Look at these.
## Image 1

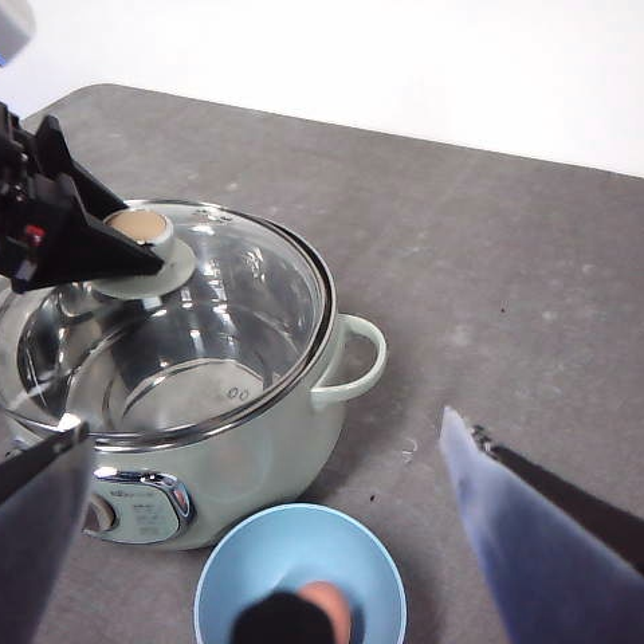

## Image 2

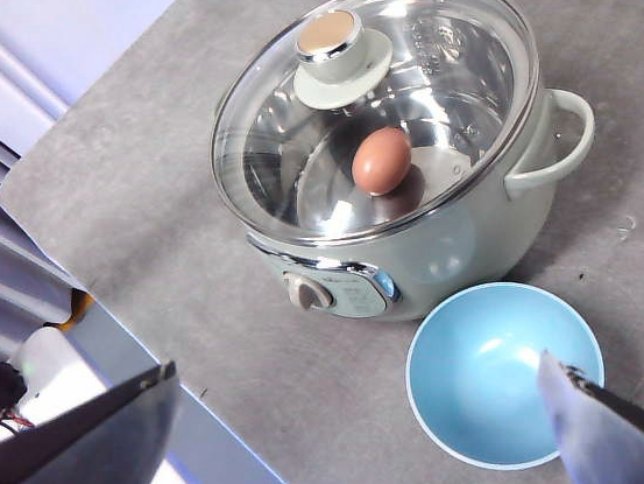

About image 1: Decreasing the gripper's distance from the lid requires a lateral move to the left.
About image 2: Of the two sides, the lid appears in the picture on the right.
